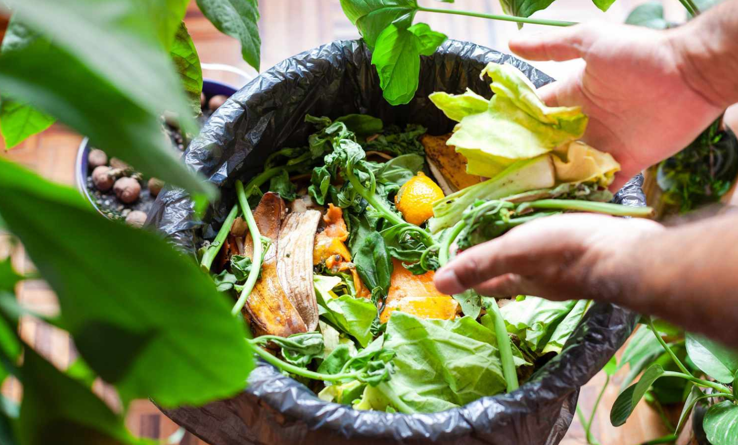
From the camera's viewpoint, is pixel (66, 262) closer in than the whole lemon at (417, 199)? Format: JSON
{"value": true}

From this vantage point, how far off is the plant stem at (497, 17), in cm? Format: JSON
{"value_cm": 78.3}

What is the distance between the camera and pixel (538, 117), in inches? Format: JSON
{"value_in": 28.2}

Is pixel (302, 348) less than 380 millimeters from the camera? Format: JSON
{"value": false}

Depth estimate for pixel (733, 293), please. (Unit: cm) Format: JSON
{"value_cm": 55.3}

